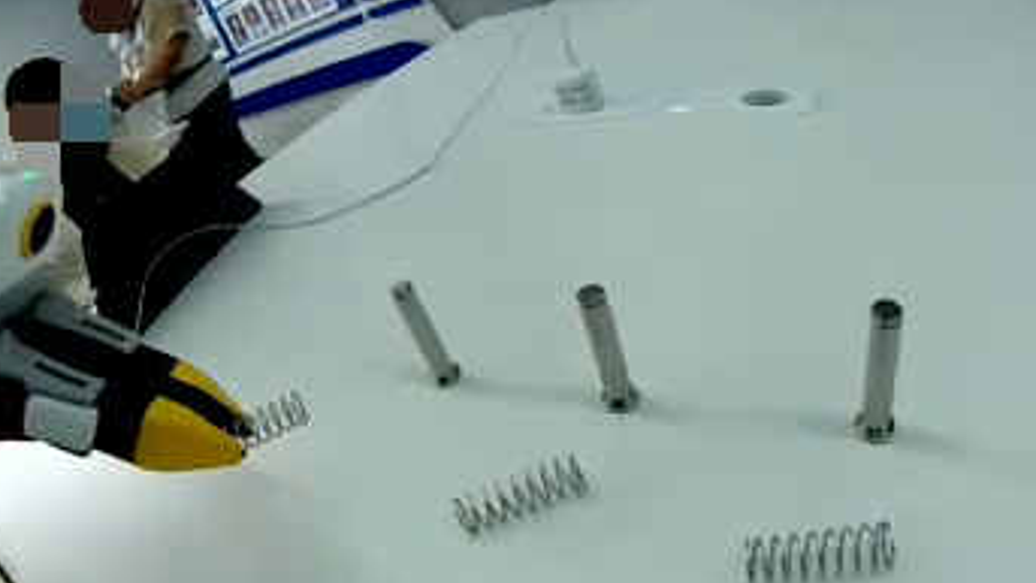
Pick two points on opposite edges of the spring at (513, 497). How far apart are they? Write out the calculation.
True size ≈ 5.3 cm
Opposite edges: (456, 519), (580, 472)
Size in pixels = √((580 - 456)² + (519 - 472)²) = 133 px
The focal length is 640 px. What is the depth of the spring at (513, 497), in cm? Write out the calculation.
Depth = focal length × true size / size in pixels = 640 × 5.3 / 133 = 25.5 cm
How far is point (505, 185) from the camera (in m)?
0.479
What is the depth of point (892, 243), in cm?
27.7
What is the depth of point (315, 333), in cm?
41.8
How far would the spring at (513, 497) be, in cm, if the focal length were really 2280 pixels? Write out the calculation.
Depth = focal length × true size / size in pixels = 2280 × 5.3 / 133 = 90.9 cm
